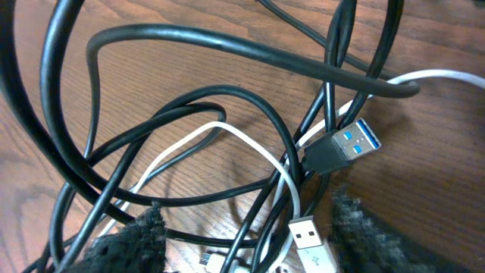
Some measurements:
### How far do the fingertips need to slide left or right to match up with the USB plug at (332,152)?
3.6 centimeters to the right

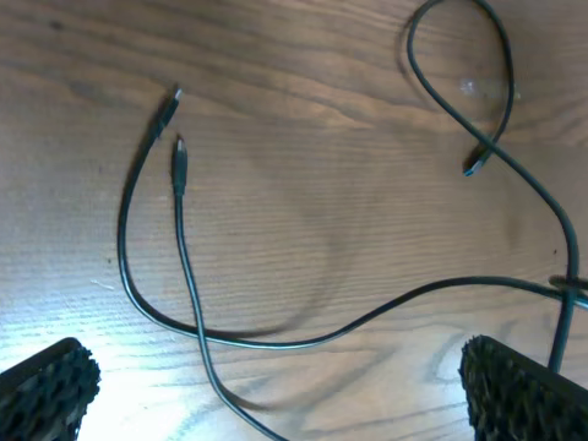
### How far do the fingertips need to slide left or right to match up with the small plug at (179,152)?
6.0 centimeters to the left

